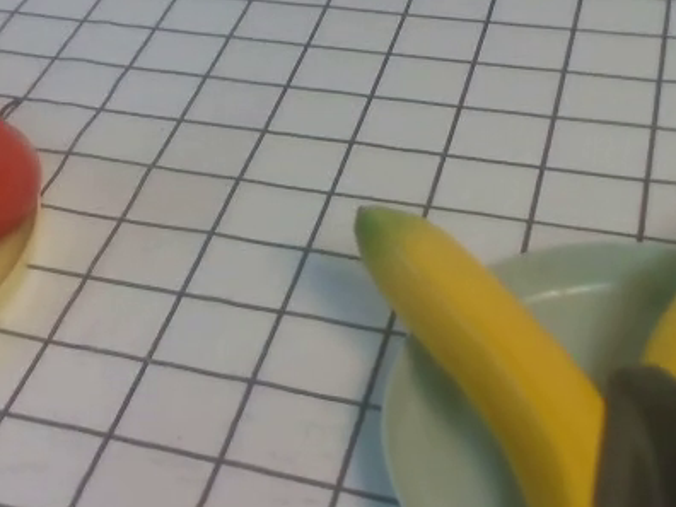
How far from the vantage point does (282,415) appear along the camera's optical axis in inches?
16.26

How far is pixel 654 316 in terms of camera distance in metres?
0.435

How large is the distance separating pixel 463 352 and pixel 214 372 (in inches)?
4.31

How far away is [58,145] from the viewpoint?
0.531 m

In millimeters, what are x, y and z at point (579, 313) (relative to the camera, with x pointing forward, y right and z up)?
(438, 101, -25)

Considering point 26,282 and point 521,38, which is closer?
point 26,282

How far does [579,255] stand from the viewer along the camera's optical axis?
44.3cm

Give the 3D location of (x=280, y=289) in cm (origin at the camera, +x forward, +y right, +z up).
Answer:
(46.0, -2.6, -1.6)

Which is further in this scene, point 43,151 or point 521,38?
point 521,38

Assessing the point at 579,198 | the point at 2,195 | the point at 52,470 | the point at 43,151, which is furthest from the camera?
the point at 43,151

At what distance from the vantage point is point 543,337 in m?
0.382

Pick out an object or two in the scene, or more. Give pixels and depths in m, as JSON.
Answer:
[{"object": "mint plate", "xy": [448, 454], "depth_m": 0.392}, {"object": "bananas", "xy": [499, 352], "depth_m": 0.374}]

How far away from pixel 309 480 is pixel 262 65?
0.270 m

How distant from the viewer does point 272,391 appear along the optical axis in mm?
421

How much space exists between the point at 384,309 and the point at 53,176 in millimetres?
188

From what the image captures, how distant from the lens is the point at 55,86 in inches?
22.33

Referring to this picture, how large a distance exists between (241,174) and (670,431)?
42.6 centimetres

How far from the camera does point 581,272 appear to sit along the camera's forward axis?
1.456ft
